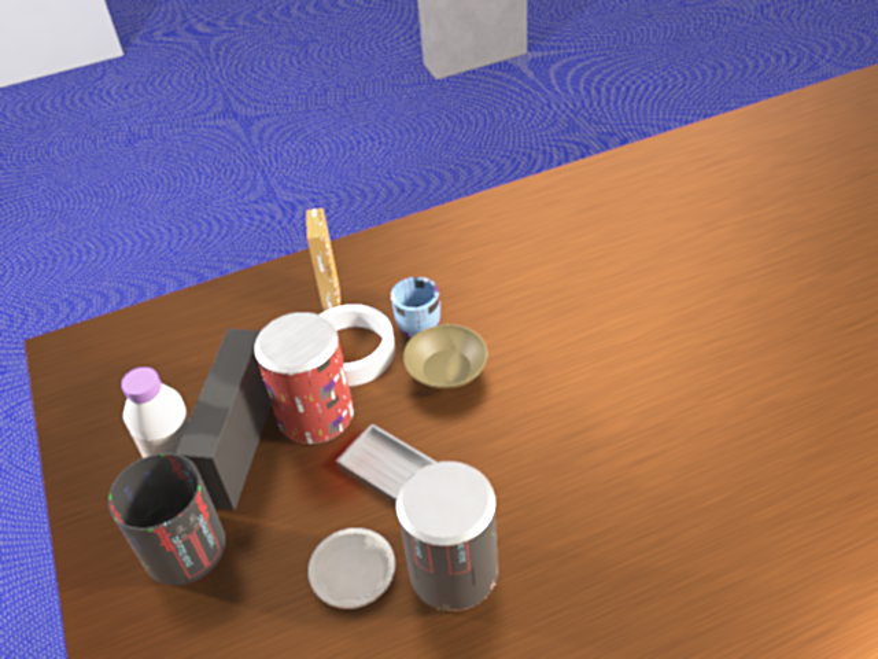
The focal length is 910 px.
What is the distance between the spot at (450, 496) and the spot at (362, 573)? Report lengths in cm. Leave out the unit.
13.4
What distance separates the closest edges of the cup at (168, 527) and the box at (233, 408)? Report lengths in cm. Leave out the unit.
0.5
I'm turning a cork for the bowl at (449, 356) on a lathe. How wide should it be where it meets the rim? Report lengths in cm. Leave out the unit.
8.0
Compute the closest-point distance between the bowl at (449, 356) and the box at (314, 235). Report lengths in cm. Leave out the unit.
10.2
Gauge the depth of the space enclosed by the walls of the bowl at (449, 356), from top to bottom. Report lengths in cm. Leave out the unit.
2.0
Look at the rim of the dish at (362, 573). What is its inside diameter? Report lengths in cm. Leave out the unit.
6.4
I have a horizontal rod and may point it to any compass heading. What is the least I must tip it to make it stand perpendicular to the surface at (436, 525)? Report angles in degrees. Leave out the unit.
90
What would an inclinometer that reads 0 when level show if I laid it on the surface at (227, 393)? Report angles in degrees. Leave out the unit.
1
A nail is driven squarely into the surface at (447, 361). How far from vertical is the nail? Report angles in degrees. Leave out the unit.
0
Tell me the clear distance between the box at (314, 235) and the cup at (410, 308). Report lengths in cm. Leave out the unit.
6.2
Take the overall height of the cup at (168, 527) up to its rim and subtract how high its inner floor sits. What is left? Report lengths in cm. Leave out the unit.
8.1
